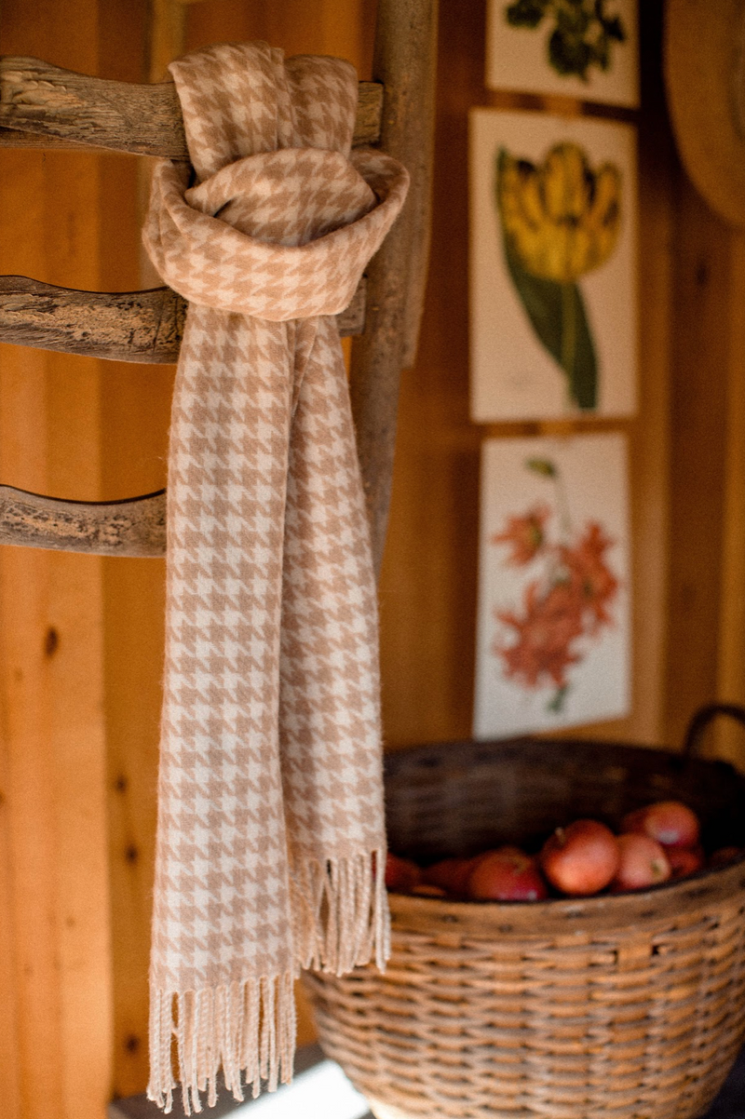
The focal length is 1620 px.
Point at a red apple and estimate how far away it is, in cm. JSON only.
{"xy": [581, 857], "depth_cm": 141.9}
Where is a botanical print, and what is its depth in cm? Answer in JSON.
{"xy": [551, 266], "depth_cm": 175.6}
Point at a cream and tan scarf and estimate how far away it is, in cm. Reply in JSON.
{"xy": [261, 568], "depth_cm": 118.8}
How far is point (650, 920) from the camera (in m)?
1.295
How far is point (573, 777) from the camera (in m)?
1.663
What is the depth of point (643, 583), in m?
1.959
